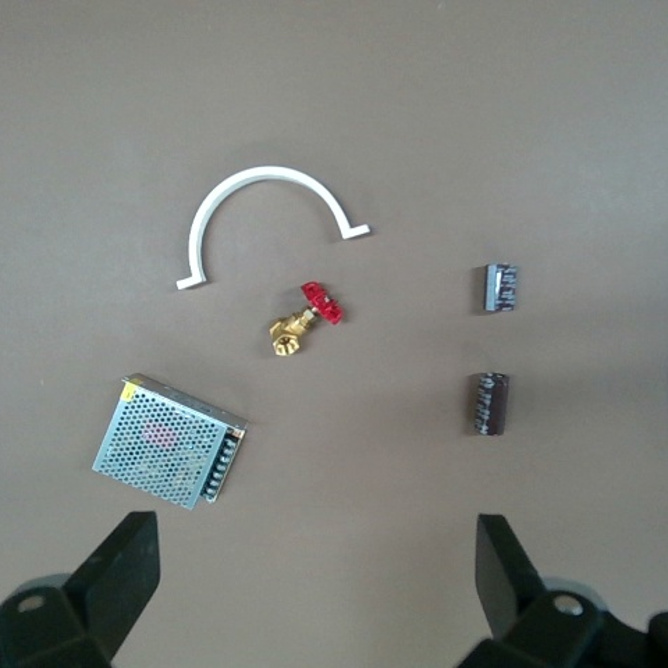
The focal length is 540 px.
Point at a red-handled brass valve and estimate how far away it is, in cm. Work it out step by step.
Position in the image: (285, 333)
Edges: (271, 337), (330, 297)
Apparent size = √((330 - 271)² + (337 - 297)²) = 71 px
Actual size ≈ 7.2 cm
Distance = focal length · actual size / apparent size = 540 · 7.2 / 71 = 54.8 cm
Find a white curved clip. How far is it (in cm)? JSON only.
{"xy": [237, 181], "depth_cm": 53.2}
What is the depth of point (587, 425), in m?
0.585
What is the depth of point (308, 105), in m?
0.543
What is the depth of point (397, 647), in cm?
60.9
